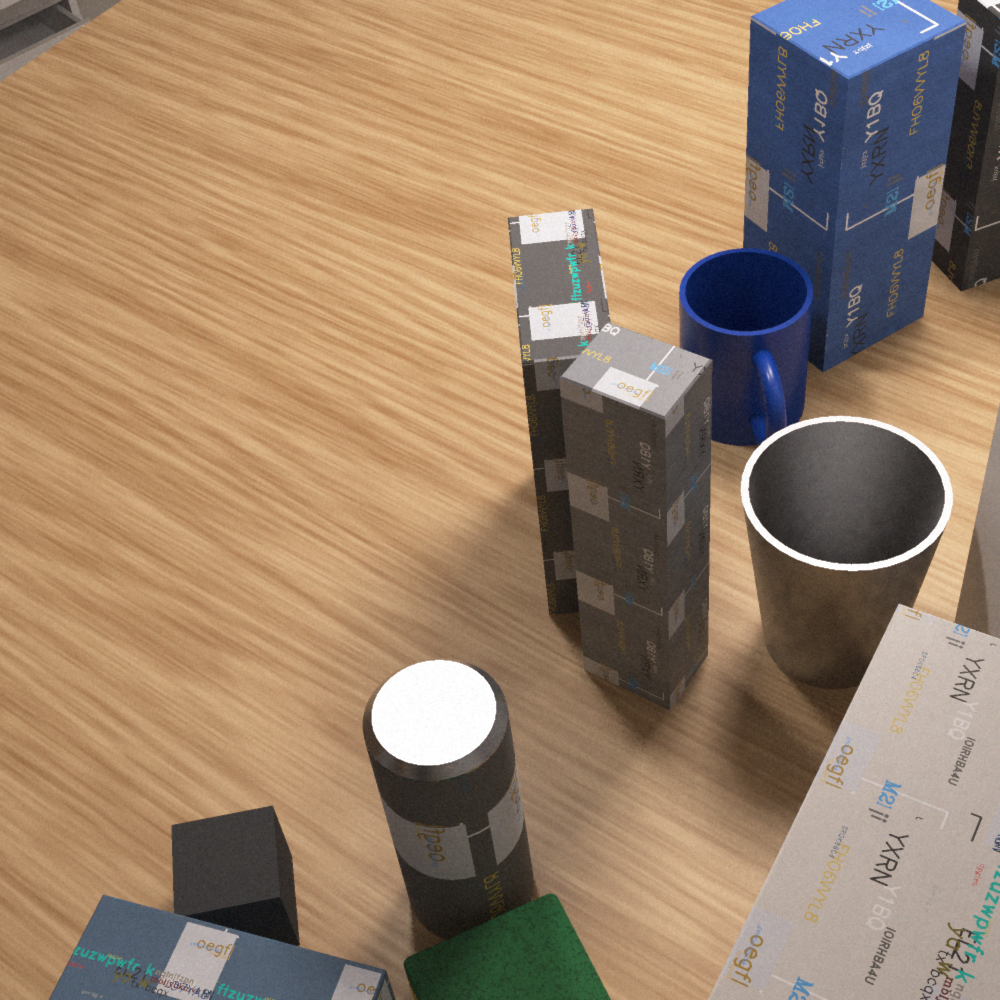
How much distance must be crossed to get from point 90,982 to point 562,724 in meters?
0.238

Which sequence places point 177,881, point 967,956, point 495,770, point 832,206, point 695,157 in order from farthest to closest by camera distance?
point 695,157 > point 832,206 > point 177,881 > point 495,770 > point 967,956

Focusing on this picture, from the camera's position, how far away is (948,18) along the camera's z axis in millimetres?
736

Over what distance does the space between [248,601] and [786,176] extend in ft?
1.130

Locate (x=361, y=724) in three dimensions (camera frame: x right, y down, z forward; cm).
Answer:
(-6.4, 10.4, 72.5)

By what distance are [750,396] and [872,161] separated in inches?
5.05

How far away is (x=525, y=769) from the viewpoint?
2.299ft

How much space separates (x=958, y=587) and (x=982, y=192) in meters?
0.225

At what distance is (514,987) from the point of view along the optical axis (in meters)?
0.596

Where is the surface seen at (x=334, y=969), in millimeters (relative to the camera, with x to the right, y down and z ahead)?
(-60, 171, 572)

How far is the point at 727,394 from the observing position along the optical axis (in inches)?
31.27

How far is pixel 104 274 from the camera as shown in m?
0.963

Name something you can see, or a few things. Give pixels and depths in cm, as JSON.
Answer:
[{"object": "can", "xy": [450, 792], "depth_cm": 55.6}, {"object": "block", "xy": [236, 874], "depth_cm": 63.1}]

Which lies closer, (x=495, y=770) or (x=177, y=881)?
(x=495, y=770)

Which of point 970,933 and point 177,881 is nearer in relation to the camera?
point 970,933

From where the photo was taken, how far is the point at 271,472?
2.748 feet

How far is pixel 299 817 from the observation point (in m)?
0.695

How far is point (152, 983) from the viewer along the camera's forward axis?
1.886 feet
